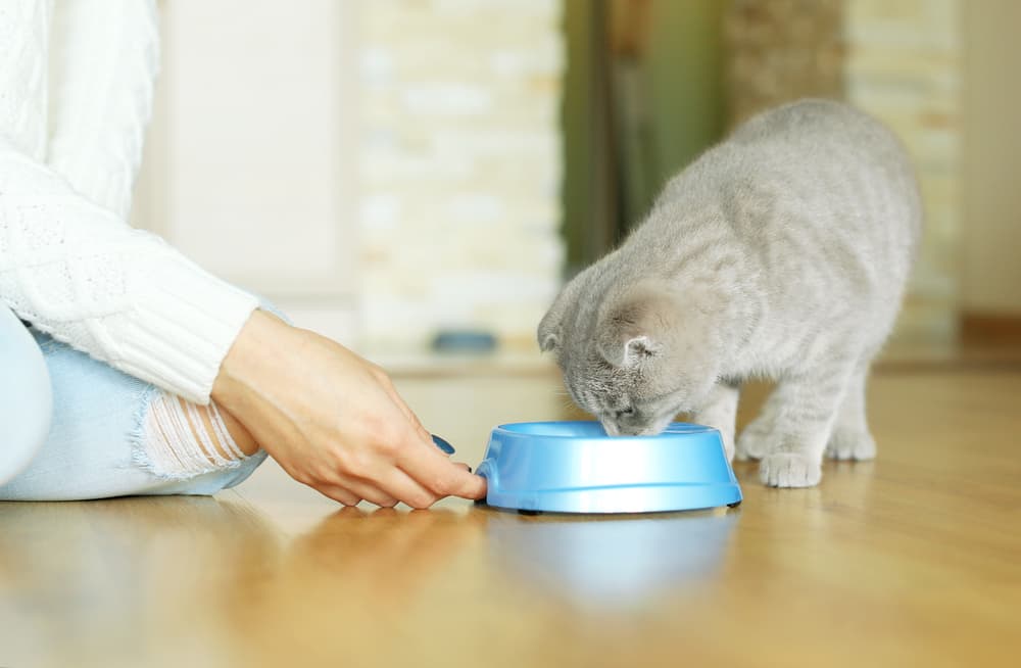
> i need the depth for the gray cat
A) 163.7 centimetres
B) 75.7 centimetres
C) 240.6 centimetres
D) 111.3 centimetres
D) 111.3 centimetres
